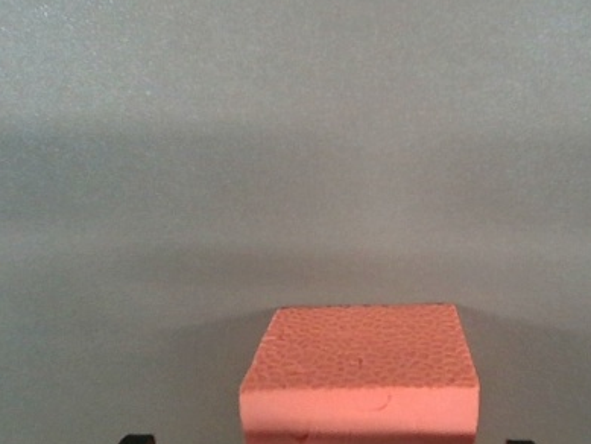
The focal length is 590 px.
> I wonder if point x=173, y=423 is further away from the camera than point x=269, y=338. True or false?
true
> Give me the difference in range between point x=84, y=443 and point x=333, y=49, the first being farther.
Point x=84, y=443 sits 4.0cm further back.
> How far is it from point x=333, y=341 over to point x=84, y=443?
They're about 11.1cm apart.
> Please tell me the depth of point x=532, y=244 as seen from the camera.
It's roughly 18.0cm from the lens.
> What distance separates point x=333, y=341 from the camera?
Somewhere near 16.7cm.
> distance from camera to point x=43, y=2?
About 19.0cm.
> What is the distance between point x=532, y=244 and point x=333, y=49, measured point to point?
About 8.6cm.
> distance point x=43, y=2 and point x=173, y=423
Approximately 14.3cm.
